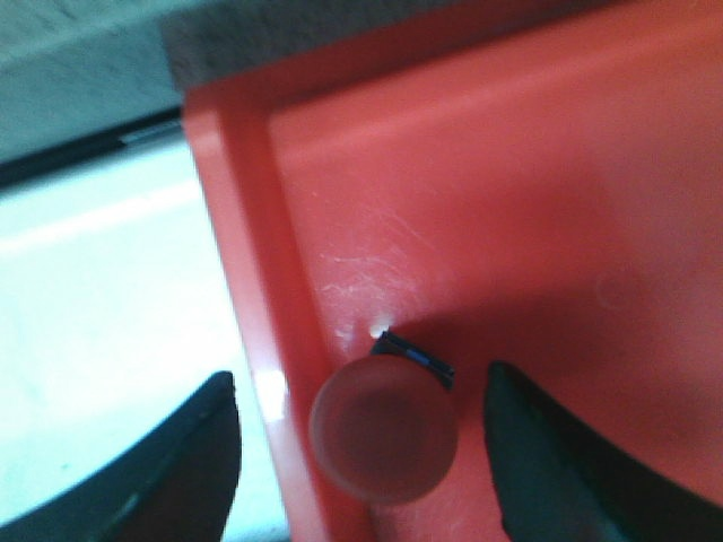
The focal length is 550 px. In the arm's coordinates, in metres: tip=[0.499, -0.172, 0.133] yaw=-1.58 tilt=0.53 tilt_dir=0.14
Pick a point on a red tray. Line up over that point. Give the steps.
Red tray: at (508, 198)
Where the gripper would land: (379, 400)
Error right in the image: about 0.046 m
Error up in the image: about 0.069 m
Image right, in the arm's axes = (cos(yaw), sin(yaw)) = (cos(-1.58), sin(-1.58)) = (-0.009, -1.000)
Image up, in the arm's axes = (-sin(yaw), cos(yaw)) = (1.000, -0.009)
Move = error right * image right + error up * image up = 0.046 * (-0.009, -1.000) + 0.069 * (1.000, -0.009) = (0.069, -0.047) m
Target = tip + move = (0.499, -0.172) + (0.069, -0.047) = (0.568, -0.219) m
Distance to move = sqrt(0.069^2 + (-0.047)^2) = 0.083 m
Lined up to begin with (within 0.02 m)? 0.083 >= 0.02, so no
